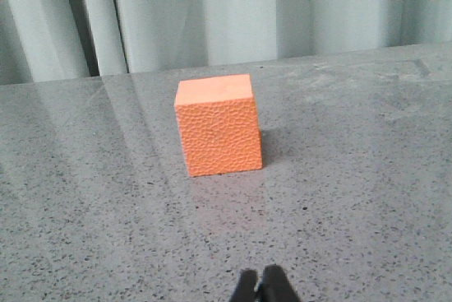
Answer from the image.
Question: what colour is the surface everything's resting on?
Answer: It's grey with dark speckles.

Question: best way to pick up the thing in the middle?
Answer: Open the jaws wide enough to clear it, line up with two opposite flat sides, and close gently before lifting straight up.

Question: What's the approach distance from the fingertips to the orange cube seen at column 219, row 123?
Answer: 19.8 centimetres

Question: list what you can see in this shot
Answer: An orange block on a speckled grey surface, pale vertical folds or panels behind it, and dark gripper tips at the bottom edge.

